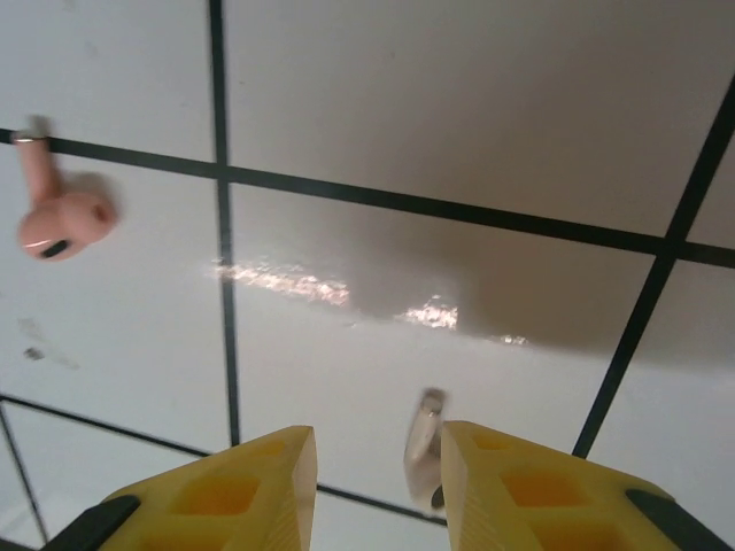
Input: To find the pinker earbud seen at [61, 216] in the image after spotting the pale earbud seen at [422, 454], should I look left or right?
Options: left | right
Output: left
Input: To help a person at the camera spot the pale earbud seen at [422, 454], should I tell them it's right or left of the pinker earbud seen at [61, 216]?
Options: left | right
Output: right
